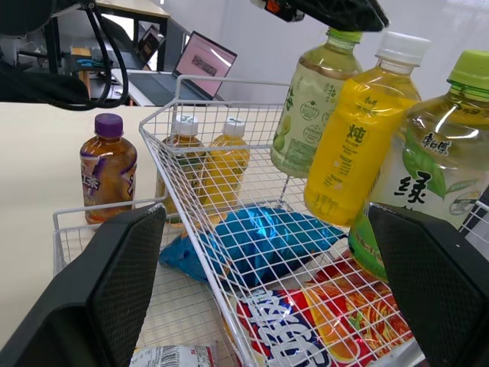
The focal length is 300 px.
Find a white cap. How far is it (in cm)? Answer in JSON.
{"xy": [401, 47], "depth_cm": 19.8}
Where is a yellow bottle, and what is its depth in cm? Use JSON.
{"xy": [376, 97], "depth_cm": 21.1}
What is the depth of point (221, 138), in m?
0.390
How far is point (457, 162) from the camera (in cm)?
17.2
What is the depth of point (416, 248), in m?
0.075
